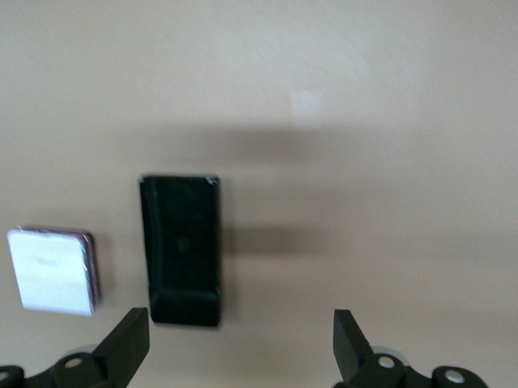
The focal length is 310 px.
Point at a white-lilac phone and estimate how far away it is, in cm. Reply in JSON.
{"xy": [53, 270], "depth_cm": 30.6}
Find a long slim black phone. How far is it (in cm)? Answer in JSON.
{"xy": [181, 249], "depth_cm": 28.9}
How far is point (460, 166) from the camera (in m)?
0.266
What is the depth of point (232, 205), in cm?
28.9
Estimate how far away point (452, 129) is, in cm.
25.8
